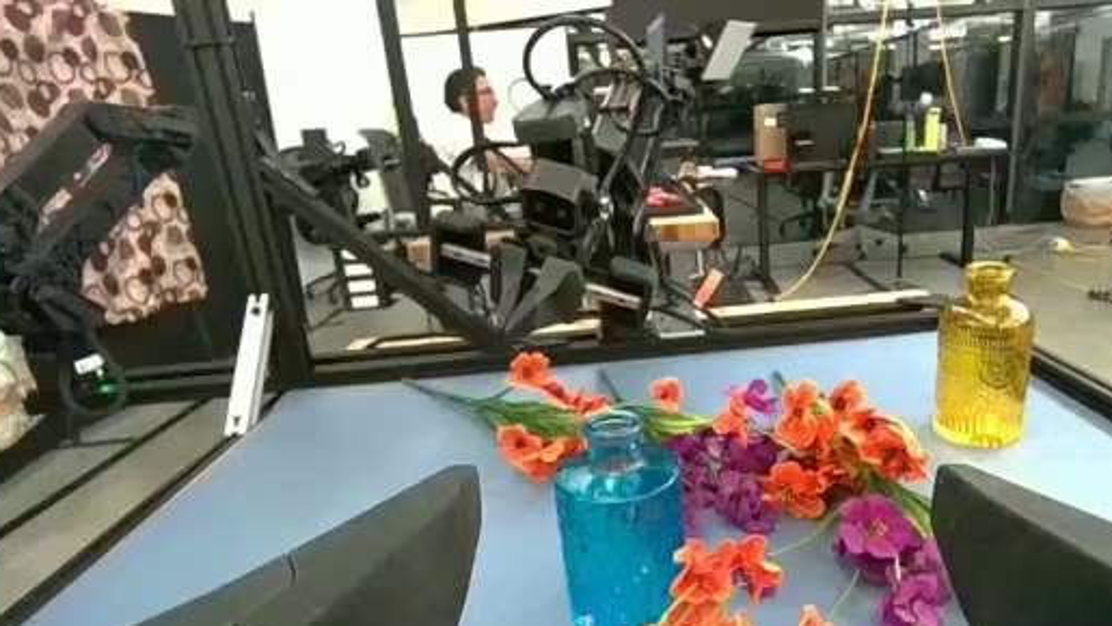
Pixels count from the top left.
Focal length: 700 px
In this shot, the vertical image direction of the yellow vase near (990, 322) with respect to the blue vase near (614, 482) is up.
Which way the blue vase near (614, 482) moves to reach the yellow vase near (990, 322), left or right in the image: right.
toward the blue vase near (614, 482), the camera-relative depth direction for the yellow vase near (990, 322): closer
